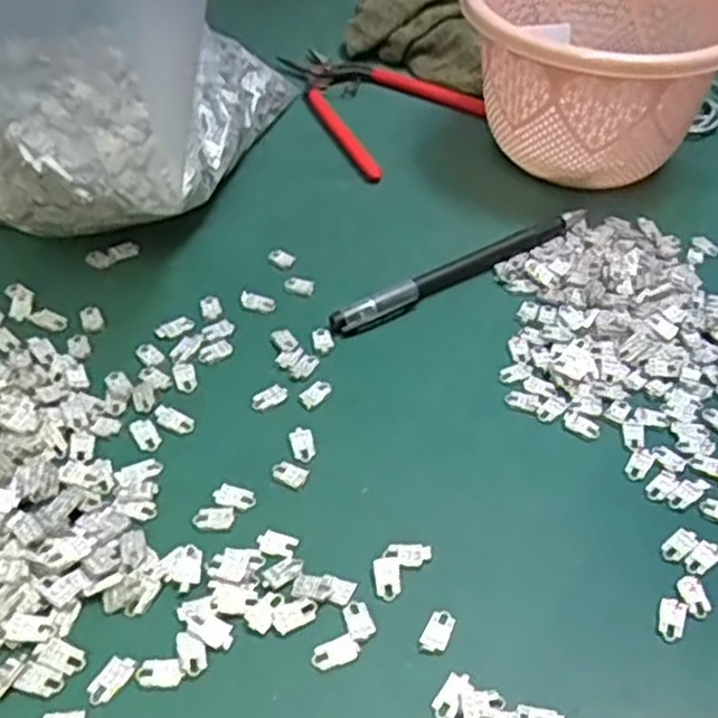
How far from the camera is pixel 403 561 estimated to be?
0.871ft

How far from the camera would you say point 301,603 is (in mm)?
255

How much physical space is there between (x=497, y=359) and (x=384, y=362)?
0.051 meters

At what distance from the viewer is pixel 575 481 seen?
11.53 inches

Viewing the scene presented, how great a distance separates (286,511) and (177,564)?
42 mm

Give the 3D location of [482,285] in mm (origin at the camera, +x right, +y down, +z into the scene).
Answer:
(62, -36, 380)

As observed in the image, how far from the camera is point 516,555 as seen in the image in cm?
27.0

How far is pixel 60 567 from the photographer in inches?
10.40

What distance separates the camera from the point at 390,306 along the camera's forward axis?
36.1cm

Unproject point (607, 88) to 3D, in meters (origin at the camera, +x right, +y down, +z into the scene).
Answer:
(0.122, -0.131, 0.377)

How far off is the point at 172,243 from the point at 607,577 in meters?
0.270

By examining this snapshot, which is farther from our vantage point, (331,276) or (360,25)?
(360,25)

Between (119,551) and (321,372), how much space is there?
111 mm

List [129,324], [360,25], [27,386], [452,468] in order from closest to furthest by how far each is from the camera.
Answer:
[452,468]
[27,386]
[129,324]
[360,25]

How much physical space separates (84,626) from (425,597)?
0.368ft

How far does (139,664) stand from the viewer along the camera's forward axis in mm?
243

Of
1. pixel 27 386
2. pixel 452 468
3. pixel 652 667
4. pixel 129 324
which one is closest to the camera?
pixel 652 667

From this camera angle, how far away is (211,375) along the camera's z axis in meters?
0.338

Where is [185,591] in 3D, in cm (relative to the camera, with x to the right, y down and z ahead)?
(-5.9, 7.9, 26.1)

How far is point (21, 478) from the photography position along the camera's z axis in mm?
290

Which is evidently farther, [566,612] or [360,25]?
[360,25]

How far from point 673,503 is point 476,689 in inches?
4.32

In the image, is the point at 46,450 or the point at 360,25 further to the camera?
the point at 360,25
